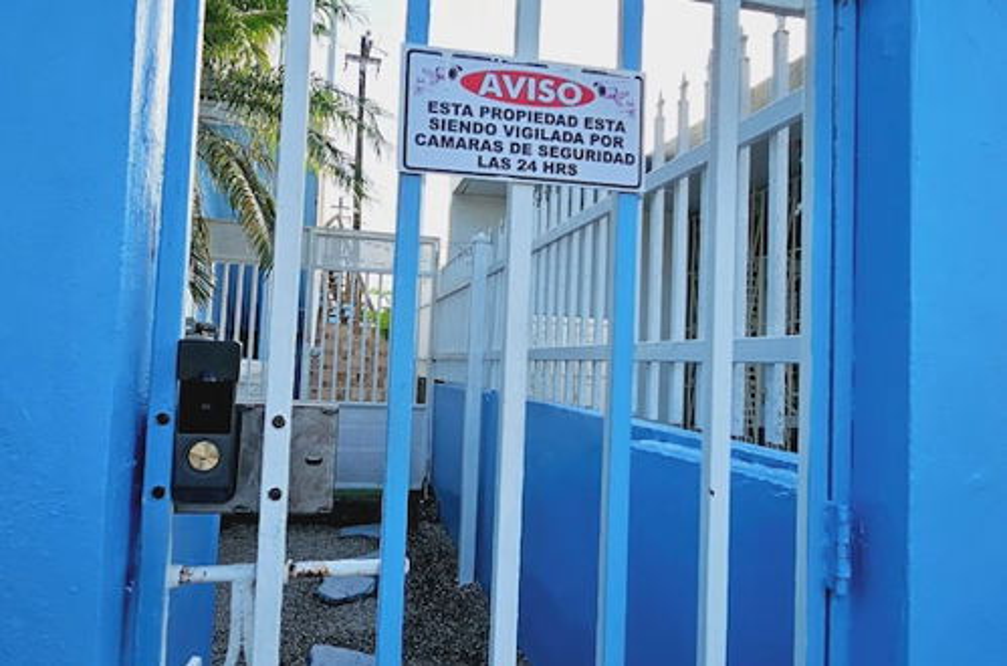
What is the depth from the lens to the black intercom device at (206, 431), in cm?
102.0
